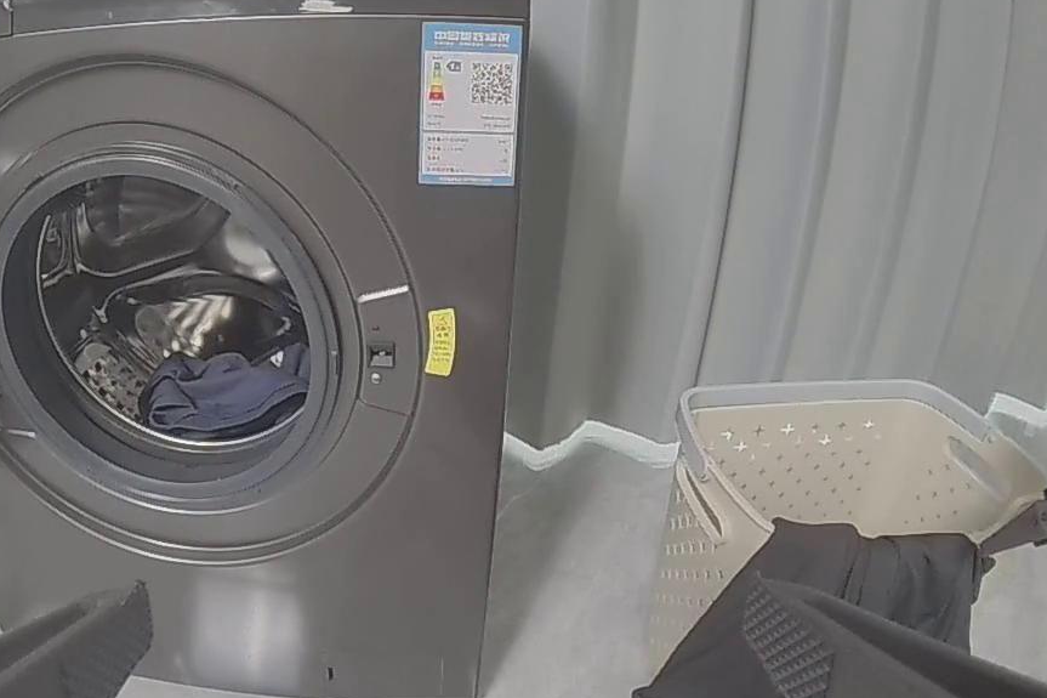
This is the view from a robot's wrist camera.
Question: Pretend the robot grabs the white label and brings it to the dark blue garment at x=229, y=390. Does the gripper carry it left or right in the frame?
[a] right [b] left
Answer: [b]

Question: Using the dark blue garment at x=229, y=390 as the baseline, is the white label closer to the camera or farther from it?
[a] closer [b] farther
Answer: [a]

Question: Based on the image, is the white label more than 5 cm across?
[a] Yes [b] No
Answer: [a]

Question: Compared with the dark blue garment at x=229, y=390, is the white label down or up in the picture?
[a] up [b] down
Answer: [a]

